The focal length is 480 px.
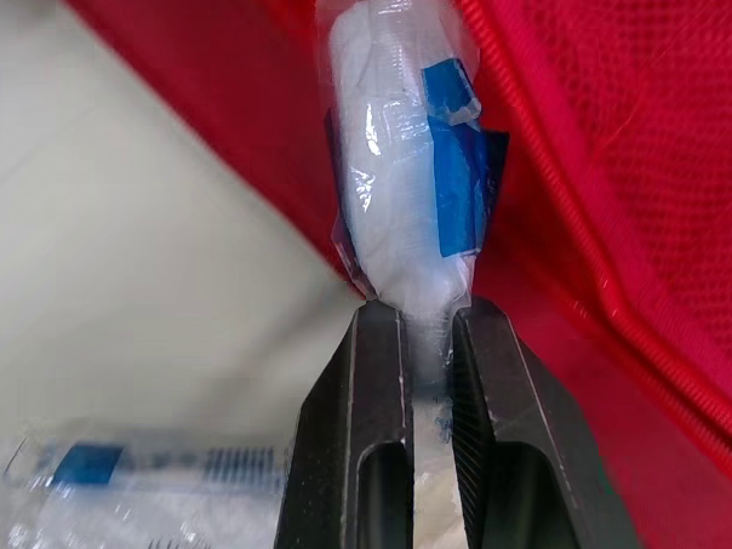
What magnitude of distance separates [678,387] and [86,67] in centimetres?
16.2

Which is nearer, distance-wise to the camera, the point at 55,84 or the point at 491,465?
the point at 491,465

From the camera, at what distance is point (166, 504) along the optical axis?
0.352 ft

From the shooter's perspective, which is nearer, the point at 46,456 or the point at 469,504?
the point at 469,504

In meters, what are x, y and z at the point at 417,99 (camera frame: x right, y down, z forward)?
(0.009, -0.029, 0.080)

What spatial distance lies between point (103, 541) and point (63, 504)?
0.012 m

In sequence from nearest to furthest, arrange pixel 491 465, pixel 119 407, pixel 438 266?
pixel 491 465, pixel 438 266, pixel 119 407

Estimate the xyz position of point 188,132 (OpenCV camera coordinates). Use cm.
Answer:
(-4.1, -3.3, 11.0)

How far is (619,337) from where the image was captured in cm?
11.8

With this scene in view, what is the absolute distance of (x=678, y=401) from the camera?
0.122m

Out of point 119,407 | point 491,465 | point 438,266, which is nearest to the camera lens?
point 491,465

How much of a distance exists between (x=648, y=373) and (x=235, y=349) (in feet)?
0.346

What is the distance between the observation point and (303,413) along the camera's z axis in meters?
0.064

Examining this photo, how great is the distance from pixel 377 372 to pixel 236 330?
0.056 meters

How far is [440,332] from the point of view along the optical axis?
80 millimetres

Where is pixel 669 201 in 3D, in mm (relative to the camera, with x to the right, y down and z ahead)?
(72, -17, 111)

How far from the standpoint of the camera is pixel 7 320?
103 millimetres

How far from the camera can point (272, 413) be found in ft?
0.373

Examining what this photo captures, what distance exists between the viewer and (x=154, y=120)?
0.108 metres

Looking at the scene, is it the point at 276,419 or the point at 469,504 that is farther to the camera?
the point at 276,419

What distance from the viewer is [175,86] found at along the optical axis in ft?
0.356

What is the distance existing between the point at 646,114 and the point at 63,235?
0.135 metres

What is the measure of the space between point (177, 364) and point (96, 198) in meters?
0.042
